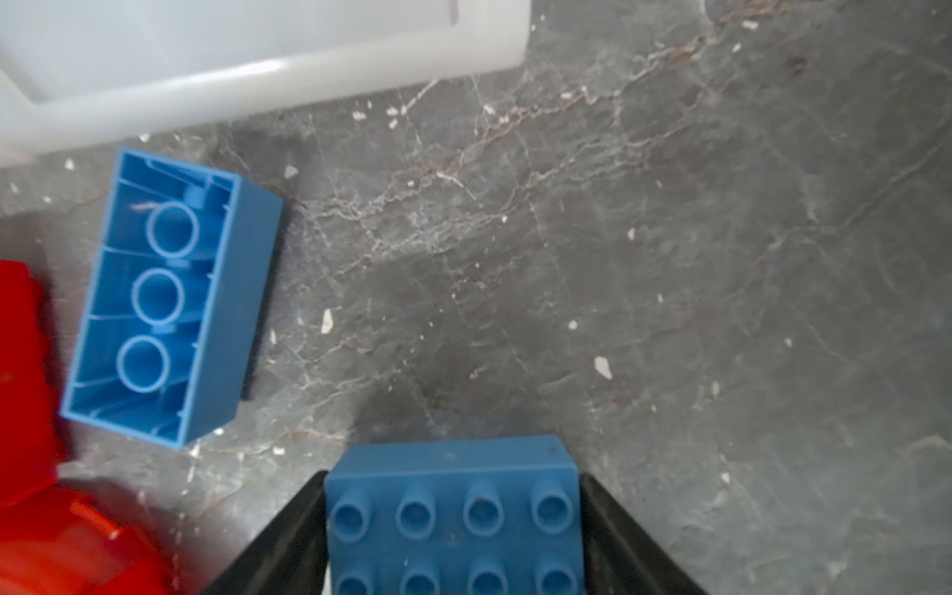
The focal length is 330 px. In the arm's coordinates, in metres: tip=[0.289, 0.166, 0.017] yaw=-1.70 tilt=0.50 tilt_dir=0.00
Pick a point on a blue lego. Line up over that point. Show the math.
Blue lego: at (190, 228)
Going straight down, the gripper lands at: (452, 487)
Offset right in the image ≈ -0.069 m
Offset up in the image ≈ 0.069 m
Image right, in the arm's axes = (cos(yaw), sin(yaw)) = (cos(-1.70), sin(-1.70)) = (-0.129, -0.992)
Image up, in the arm's axes = (-sin(yaw), cos(yaw)) = (0.992, -0.129)
Move = offset right × image right + offset up × image up = -0.069 × (-0.129, -0.992) + 0.069 × (0.992, -0.129) = (0.077, 0.060) m
New position = tip + move = (0.289, 0.166) + (0.077, 0.060) = (0.366, 0.226) m
Length of the move = √(0.077² + 0.060²) = 0.098 m
Lined up before moving (within 0.02 m)? 0.098 ≥ 0.02, so no
